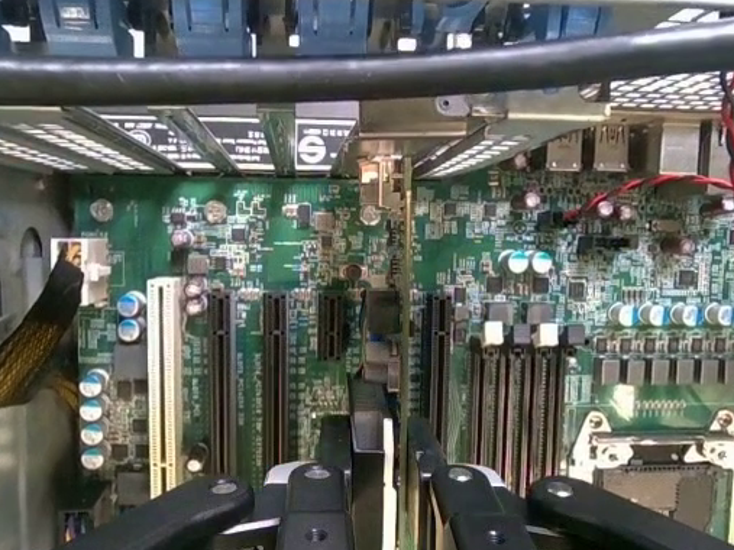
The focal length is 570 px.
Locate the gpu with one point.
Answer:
(380, 339)

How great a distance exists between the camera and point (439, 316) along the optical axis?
21.7 centimetres

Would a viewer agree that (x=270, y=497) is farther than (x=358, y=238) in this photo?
No

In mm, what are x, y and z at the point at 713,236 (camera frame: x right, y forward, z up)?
(139, 237, 15)

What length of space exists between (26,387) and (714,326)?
9.87 inches

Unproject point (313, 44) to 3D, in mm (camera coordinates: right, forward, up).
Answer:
(-9, 94, 38)

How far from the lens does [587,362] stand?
0.766 feet

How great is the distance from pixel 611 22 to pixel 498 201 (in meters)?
0.132

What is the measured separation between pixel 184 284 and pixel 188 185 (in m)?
0.037

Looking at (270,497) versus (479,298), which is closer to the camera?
(270,497)

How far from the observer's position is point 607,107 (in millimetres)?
114

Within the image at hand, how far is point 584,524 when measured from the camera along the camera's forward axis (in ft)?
0.315

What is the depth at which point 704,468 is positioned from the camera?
0.788ft

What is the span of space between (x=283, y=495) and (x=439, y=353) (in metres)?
0.119

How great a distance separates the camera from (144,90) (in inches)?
3.12

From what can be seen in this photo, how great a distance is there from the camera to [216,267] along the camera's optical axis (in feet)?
0.697

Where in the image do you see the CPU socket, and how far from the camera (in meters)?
[652,472], 0.237 meters

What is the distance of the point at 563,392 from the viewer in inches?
9.03

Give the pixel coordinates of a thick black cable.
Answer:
(306, 70)

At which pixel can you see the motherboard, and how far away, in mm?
[291, 236], 217 mm

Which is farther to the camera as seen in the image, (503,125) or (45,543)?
(45,543)
